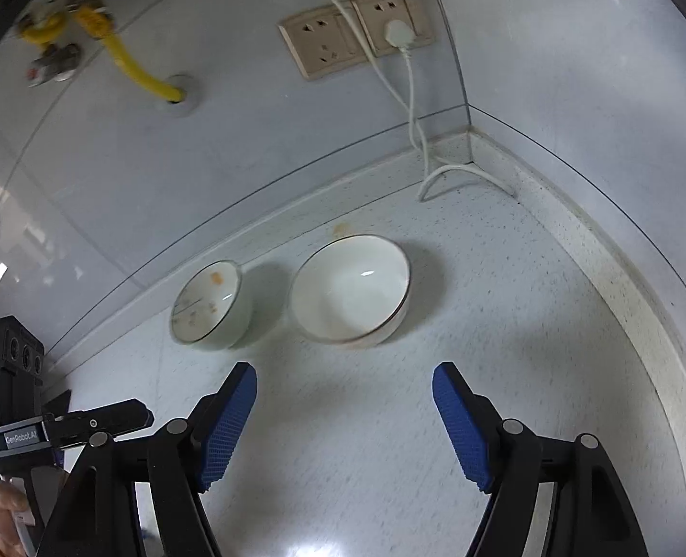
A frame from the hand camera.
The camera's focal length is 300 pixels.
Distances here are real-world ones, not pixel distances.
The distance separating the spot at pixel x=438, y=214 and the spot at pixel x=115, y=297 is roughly 0.478 m.
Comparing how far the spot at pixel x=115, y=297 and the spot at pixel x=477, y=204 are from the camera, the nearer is the spot at pixel x=477, y=204.
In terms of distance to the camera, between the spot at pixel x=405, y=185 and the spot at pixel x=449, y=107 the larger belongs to the spot at pixel x=405, y=185.
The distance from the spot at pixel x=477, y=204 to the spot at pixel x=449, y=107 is 0.123 m.
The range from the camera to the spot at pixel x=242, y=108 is 0.248 m.
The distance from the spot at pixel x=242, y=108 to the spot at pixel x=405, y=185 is 0.216 m.
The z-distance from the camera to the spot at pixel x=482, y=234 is 0.276 m.
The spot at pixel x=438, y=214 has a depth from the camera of 0.314 m.
